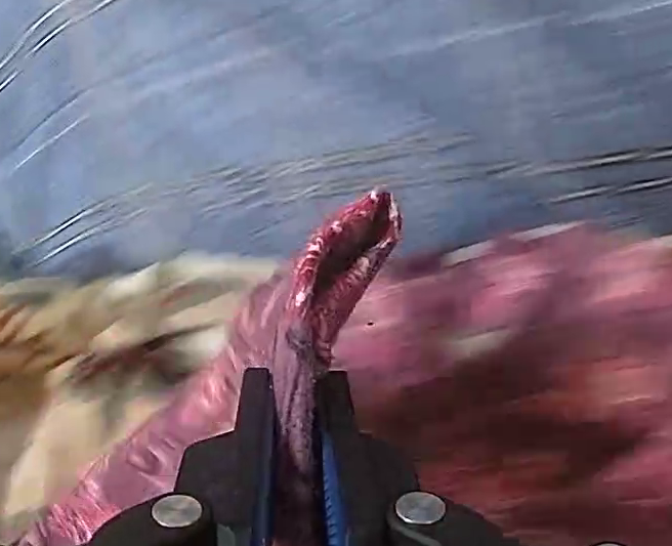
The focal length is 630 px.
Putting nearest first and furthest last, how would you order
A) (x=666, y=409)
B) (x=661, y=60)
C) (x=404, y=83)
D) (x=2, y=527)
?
(x=666, y=409)
(x=661, y=60)
(x=404, y=83)
(x=2, y=527)

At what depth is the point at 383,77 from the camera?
0.304m

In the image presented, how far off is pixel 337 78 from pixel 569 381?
0.637 feet

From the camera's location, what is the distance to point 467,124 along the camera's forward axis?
0.294 meters

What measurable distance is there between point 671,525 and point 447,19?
0.230 meters

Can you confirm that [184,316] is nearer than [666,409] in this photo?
No

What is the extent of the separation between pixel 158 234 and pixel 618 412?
1.093ft

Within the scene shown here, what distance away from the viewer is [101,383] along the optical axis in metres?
0.432

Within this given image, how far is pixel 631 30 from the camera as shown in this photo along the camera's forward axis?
23.5cm

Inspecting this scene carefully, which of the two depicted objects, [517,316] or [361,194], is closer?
[517,316]

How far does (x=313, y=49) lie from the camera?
31.5 cm

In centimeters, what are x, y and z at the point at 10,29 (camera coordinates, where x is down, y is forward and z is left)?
(-19.2, 42.6, 25.7)

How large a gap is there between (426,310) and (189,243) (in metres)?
0.208

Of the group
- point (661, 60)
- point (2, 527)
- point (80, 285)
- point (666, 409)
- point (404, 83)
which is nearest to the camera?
point (666, 409)

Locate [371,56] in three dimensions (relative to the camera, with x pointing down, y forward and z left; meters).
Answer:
(-0.107, 0.302, -0.019)

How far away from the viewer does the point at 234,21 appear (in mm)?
331

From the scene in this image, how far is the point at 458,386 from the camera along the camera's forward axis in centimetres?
23.1

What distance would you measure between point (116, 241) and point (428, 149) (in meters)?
0.259

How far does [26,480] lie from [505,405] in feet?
1.135

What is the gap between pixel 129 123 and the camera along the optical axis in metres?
0.402

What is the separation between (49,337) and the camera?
1.471 ft

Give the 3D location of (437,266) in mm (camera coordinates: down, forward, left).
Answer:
(-2, 288, -47)

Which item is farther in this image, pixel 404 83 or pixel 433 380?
pixel 404 83
